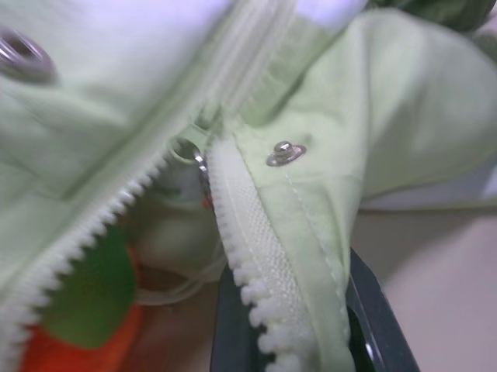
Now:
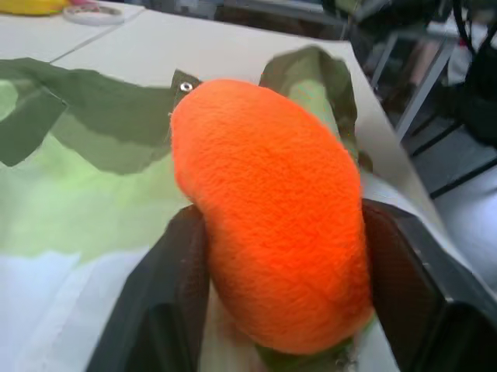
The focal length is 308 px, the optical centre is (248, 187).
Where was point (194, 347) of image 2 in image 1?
on the gripper
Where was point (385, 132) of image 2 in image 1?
out of view
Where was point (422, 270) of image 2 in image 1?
on the gripper
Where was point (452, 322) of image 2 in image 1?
on the gripper
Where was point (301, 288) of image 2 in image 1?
moved
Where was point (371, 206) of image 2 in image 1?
on the gripper
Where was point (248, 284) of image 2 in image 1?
moved
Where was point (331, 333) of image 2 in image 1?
moved
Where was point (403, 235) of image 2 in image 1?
on the gripper
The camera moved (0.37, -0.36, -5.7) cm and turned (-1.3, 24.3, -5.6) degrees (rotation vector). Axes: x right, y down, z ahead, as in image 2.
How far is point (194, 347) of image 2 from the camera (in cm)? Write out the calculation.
Same point in image 1: it moves with the camera, so can't triangulate
Depth by eye ~ 6.6 cm
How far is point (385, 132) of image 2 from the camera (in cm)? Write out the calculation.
Same point in image 1: out of view, so can't triangulate
Depth by eye ~ 34.1 cm
